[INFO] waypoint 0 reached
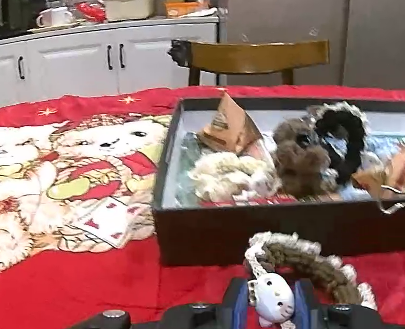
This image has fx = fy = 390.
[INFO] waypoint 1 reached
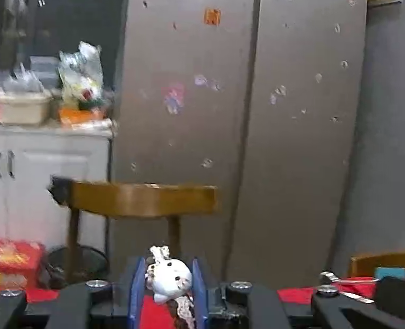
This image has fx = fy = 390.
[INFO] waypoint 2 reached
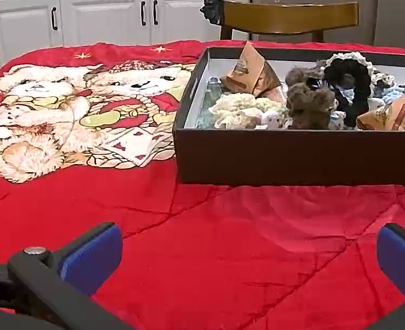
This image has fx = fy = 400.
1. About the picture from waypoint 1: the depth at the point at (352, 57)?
About 1.45 m.
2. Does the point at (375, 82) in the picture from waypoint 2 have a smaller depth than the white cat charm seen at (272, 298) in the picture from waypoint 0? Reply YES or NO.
NO.
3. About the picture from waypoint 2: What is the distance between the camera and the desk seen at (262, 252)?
About 0.22 m.
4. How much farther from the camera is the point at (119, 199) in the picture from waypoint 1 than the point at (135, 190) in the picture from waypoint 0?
0.72 m.
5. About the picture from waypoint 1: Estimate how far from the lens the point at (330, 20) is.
About 1.40 m.
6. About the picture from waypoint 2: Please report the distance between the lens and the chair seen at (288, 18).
About 1.13 m.
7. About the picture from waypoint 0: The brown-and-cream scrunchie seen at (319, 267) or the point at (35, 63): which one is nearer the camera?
The brown-and-cream scrunchie seen at (319, 267).
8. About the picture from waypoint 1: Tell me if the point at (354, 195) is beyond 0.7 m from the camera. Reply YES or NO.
YES.
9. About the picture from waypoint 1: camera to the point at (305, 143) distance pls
About 1.48 m.
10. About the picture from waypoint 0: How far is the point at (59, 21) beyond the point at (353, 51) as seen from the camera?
About 0.37 m.
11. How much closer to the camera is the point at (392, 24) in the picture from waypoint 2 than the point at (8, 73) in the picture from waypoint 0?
0.39 m.
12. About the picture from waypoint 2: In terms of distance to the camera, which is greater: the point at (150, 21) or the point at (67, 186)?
The point at (150, 21).
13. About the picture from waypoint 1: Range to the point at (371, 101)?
About 1.51 m.
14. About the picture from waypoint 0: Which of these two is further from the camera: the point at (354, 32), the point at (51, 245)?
The point at (354, 32).
